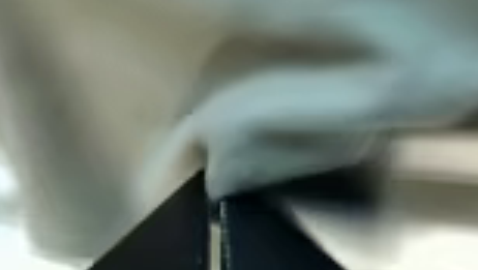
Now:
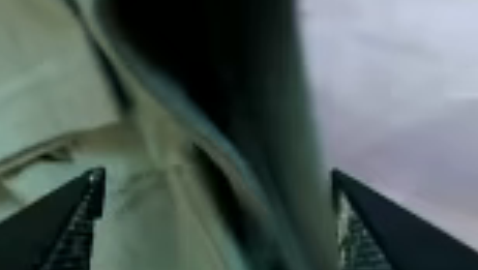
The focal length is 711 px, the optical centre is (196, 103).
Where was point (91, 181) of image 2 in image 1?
on the gripper
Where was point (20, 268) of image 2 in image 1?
on the gripper
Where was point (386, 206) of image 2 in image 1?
on the gripper
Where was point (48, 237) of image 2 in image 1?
on the gripper
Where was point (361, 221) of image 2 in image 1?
on the gripper
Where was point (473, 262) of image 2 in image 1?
on the gripper
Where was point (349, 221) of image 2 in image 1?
on the gripper
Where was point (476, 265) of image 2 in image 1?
on the gripper
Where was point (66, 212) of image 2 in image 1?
on the gripper
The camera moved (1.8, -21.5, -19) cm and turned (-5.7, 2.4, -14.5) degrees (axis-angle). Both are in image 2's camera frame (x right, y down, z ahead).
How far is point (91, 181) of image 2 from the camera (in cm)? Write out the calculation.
Match in image 1: it moves with the camera, so can't triangulate
Depth by eye ≈ 15.7 cm
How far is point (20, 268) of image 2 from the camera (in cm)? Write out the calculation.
Match in image 1: it moves with the camera, so can't triangulate
Depth by eye ≈ 11.7 cm
